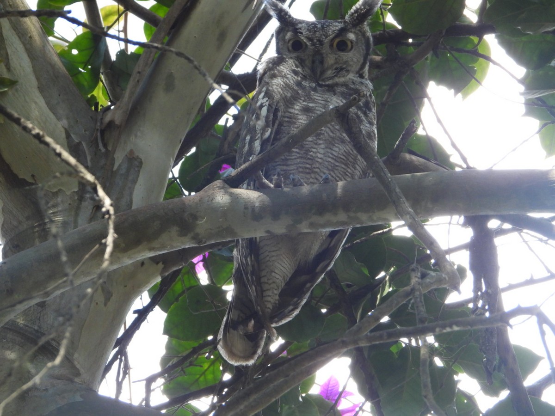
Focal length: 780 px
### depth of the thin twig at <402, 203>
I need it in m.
0.81 m.

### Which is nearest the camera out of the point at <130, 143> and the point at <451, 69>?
The point at <130, 143>.

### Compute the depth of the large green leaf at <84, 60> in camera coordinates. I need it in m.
1.19 m.

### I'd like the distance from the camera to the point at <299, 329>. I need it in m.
1.25 m.

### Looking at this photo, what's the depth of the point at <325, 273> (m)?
1.28 m.

